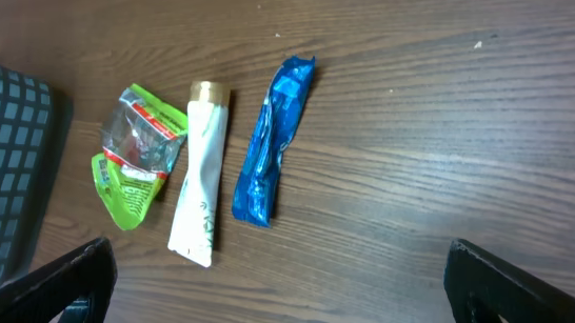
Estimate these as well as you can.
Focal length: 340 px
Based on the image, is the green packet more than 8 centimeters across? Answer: yes
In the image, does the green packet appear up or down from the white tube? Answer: up
